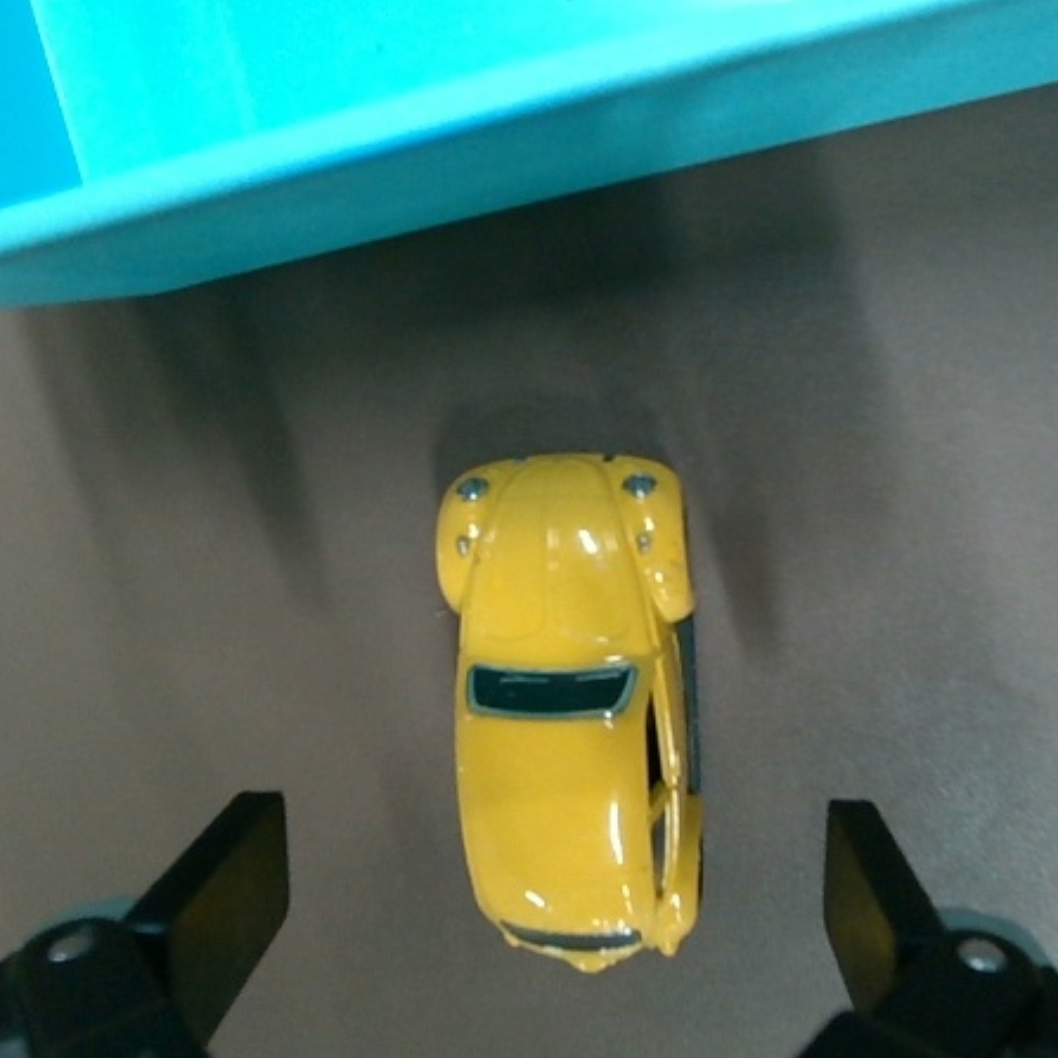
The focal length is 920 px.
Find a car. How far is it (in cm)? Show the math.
Position in the image: (562, 682)
Edges: (555, 456), (600, 970)
Size in pixels = sqrt((600 - 555)^2 + (970 - 456)^2) = 516 px
Real size ≈ 9.7 cm
Depth = focal length * real size / size in pixels = 920 * 9.7 / 516 = 17.3 cm
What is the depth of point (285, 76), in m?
0.176
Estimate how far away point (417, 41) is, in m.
0.171
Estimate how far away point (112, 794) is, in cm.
21.4
